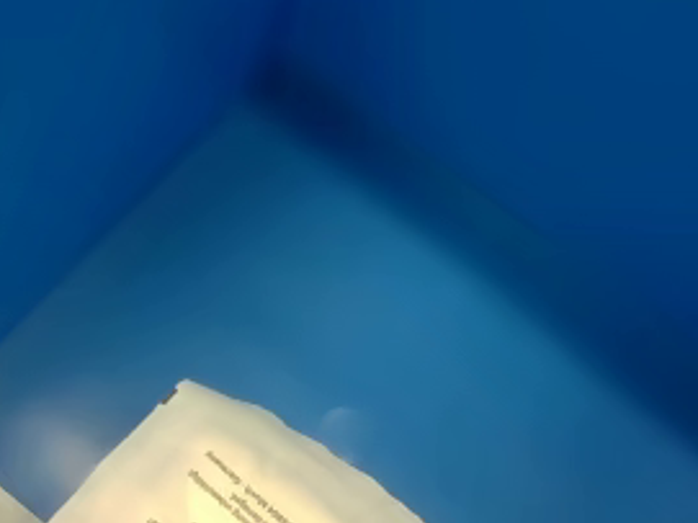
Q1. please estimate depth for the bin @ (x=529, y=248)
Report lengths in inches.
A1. Looks like 13.3in.

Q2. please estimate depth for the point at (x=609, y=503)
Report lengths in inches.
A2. Looks like 12.7in.

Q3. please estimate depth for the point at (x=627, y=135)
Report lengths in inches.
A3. Looks like 11.6in.

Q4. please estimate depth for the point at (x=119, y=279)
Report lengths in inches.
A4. Looks like 12.8in.

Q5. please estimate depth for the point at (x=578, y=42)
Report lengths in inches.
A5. Looks like 11.2in.

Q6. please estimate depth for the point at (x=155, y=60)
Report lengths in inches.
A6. Looks like 11.5in.

